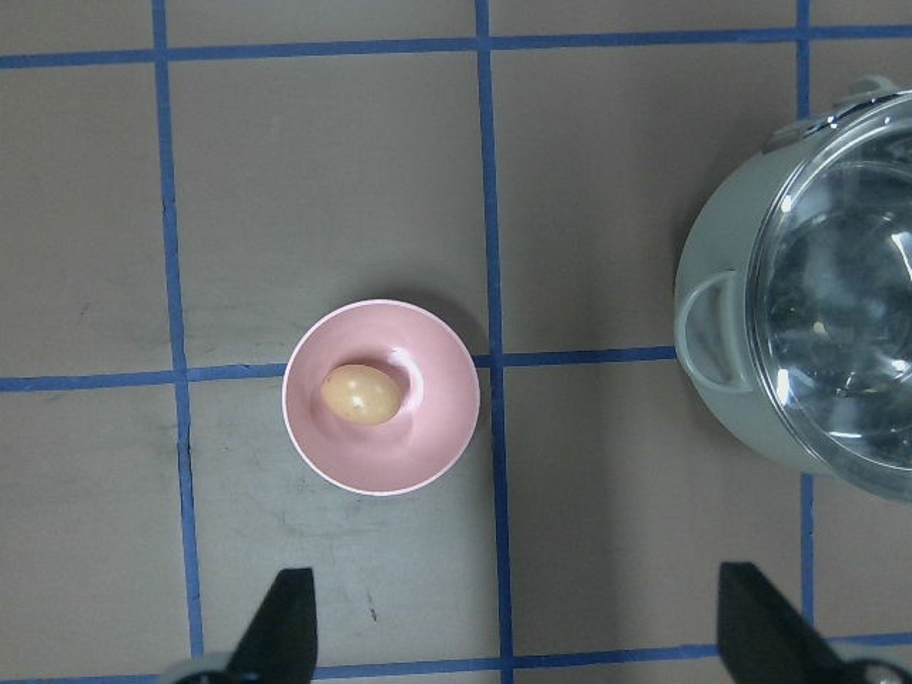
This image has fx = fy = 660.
Prompt: If the gripper pulled the brown egg at pixel [362, 395] sideways toward itself, which way would the brown egg at pixel [362, 395] slide, right or left, from the camera's view?
Response: right

Prompt: Quick one: tapping the lid at pixel [831, 270] to move it nearer the brown egg at pixel [362, 395]. right or left side, as seen in the image?
Response: right

Prompt: Which side of the photo, bottom or top, should a crop start from so that the brown egg at pixel [362, 395] disappears before the lid at pixel [831, 270]?
Response: bottom

Prompt: Should a stitched panorama frame go on the left or right edge to reveal more space on the side of the gripper opposite the lid at pixel [831, 270]?
Response: left

